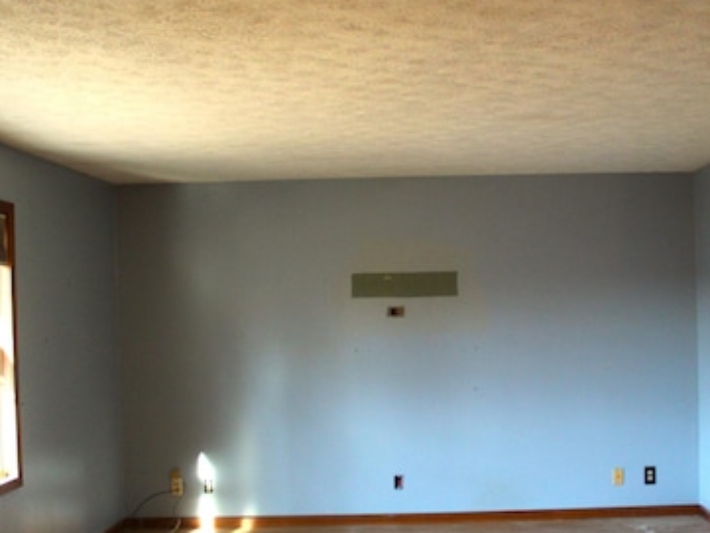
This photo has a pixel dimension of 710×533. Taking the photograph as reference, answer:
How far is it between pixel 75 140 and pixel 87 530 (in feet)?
8.07

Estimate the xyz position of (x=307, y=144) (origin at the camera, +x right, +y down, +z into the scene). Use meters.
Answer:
(-0.24, -0.66, 3.90)

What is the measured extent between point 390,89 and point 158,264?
287cm

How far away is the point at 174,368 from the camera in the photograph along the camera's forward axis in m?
5.11

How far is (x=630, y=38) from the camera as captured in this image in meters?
2.25

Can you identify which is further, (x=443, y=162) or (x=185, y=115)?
(x=443, y=162)

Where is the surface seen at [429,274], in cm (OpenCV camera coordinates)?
(55, 6, 496)

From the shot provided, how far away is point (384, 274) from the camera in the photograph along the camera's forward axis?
4.99 meters

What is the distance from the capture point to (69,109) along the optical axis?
127 inches

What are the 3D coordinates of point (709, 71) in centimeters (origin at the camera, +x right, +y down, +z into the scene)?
(137, -75, 257)

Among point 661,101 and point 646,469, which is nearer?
point 661,101

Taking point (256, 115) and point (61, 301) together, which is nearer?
point (256, 115)

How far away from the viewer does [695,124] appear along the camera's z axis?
11.2 ft

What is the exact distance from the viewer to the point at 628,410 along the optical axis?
4.74 metres

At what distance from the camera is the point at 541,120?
11.1 feet

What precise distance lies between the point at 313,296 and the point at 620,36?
3.18 m

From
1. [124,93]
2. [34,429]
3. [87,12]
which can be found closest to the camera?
[87,12]

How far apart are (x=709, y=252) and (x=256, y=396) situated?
11.0 ft

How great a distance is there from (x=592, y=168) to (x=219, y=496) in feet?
11.6

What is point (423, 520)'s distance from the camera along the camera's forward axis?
190 inches

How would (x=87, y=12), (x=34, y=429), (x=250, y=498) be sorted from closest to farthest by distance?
(x=87, y=12) < (x=34, y=429) < (x=250, y=498)

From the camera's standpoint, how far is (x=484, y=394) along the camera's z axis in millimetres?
4867

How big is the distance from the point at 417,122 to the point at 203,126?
3.41 ft
